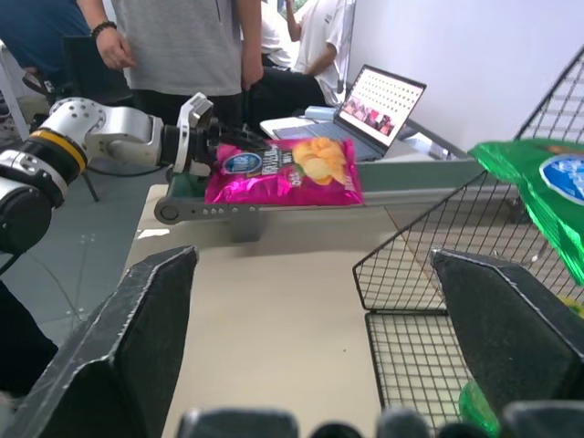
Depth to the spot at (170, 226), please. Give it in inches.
21.8 in.
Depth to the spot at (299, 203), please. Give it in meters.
0.491 m.
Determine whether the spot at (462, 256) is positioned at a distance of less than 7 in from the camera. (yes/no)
Yes.
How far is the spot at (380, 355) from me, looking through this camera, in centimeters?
38.7 cm.
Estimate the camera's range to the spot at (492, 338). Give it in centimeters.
7.6 cm.
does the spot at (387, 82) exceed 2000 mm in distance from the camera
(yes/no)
No.
